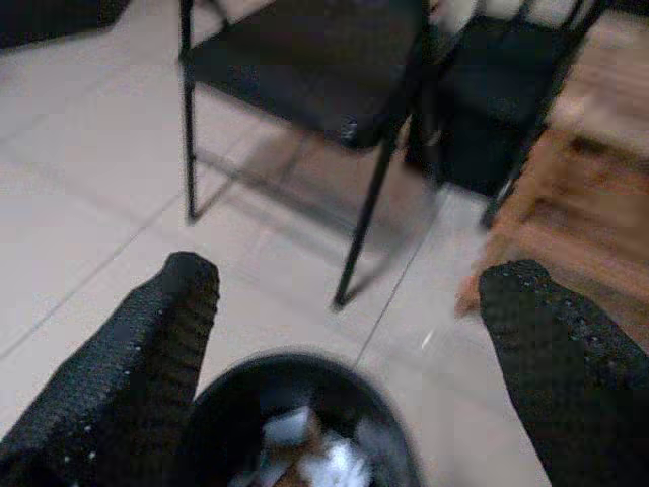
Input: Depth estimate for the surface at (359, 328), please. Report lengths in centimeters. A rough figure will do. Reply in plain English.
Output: I'd estimate 75 centimetres.
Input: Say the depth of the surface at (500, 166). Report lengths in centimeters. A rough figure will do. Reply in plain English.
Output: Around 84 centimetres.
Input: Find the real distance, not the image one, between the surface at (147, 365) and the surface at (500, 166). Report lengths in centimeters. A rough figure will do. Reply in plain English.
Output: 89 centimetres or so.
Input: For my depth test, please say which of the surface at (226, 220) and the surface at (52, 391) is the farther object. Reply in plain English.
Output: The surface at (226, 220) is the more distant one.
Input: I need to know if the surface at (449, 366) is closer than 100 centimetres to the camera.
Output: yep
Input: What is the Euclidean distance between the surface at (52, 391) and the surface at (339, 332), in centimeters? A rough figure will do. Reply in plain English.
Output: Estimated: 70 centimetres.
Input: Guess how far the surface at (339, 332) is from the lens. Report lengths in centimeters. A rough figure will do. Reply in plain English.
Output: Somewhere near 74 centimetres.
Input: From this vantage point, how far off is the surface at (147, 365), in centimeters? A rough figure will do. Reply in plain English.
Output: It's about 6 centimetres away.
